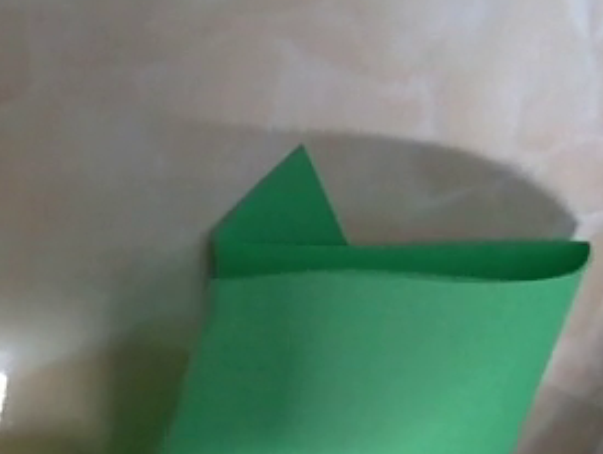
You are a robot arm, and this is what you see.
- point (595, 303) minus point (139, 362) depth: 7.2 cm
- point (566, 51) camera depth: 12.8 cm
- point (163, 332) depth value: 9.6 cm
- point (220, 281) z distance from camera: 9.8 cm
- point (198, 233) distance to camera: 9.5 cm
- Distance (point (595, 303), point (220, 281)): 9.6 cm
